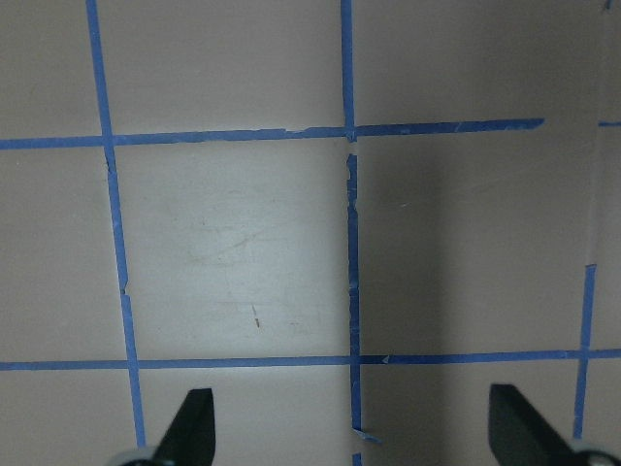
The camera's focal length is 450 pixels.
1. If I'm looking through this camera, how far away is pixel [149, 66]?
429 mm
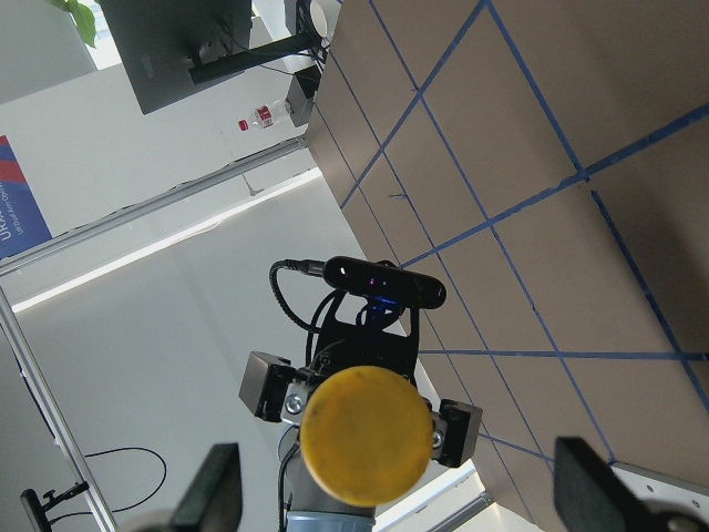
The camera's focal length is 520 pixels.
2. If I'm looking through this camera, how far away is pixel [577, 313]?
732 mm
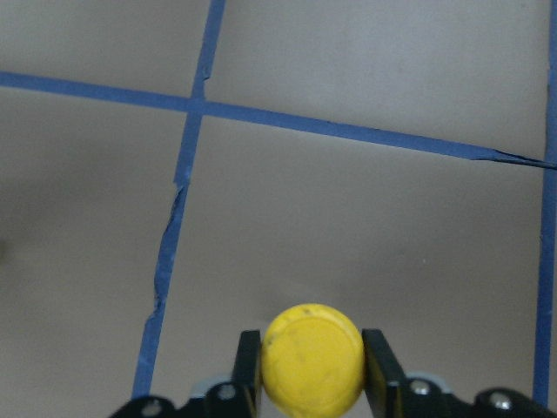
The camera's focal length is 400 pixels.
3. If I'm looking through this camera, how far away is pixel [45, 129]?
255 mm
